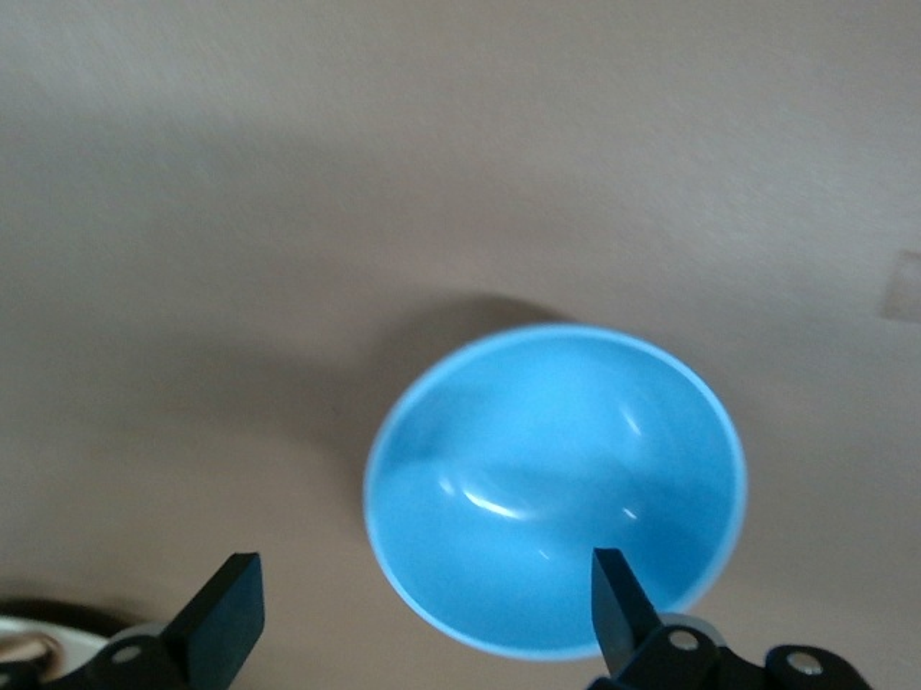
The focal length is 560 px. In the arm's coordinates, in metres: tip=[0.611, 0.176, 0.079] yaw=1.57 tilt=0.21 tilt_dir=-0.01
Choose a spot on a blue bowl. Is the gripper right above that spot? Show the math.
Blue bowl: at (554, 442)
Spot straight below the gripper: (440, 448)
Gap right in the picture ≈ 0.050 m
Gap up in the picture ≈ -0.004 m
Picture right, in the arm's axes = (cos(yaw), sin(yaw)) = (cos(1.57), sin(1.57)) = (0.001, 1.000)
Picture up, in the arm's axes = (-sin(yaw), cos(yaw)) = (-1.000, 0.001)
Move = gap right · picture right + gap up · picture up = 0.050 · (0.001, 1.000) + (-0.004) · (-1.000, 0.001) = (0.004, 0.050) m
Target = tip + move = (0.611, 0.176) + (0.004, 0.050) = (0.615, 0.226) m
Distance to move = √(0.004² + 0.050²) = 0.050 m
Lined up (within 0.02 m)? 0.050 ≥ 0.02, so no
